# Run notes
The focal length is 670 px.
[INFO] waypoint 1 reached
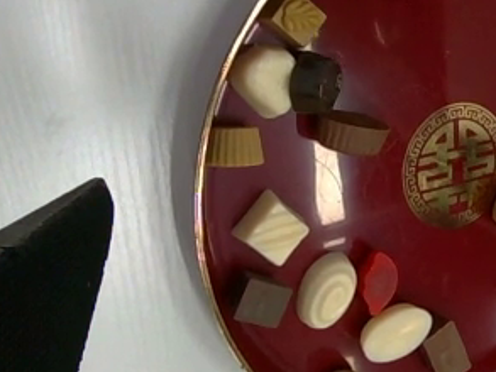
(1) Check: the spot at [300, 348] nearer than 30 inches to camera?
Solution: Yes
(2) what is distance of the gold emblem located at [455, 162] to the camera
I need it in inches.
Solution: 13.8
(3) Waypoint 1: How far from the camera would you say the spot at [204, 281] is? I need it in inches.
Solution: 11.6
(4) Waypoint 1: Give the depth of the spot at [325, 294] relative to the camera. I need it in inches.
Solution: 13.0
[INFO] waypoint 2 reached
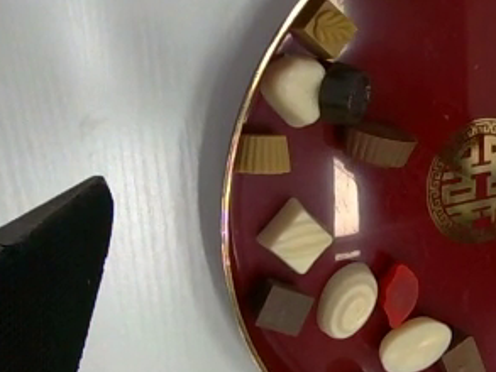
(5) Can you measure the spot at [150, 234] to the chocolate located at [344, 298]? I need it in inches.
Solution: 3.9
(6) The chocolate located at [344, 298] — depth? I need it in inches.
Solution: 13.0
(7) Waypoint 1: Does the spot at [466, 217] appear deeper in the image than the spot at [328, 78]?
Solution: Yes
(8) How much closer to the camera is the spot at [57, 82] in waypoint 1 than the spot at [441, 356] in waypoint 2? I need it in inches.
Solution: 3.0
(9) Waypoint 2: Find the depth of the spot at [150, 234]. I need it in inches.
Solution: 12.1
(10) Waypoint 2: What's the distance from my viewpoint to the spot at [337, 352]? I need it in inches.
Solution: 13.7
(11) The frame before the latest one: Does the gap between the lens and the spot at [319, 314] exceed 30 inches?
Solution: No
